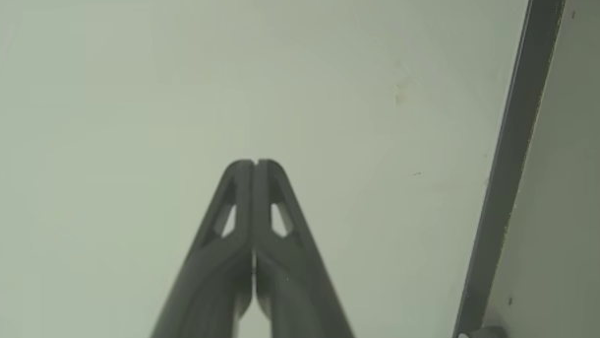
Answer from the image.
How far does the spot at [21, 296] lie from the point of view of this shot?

approx. 665 mm

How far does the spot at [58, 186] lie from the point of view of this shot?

approx. 601 mm

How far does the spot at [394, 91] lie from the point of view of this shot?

approx. 639 mm

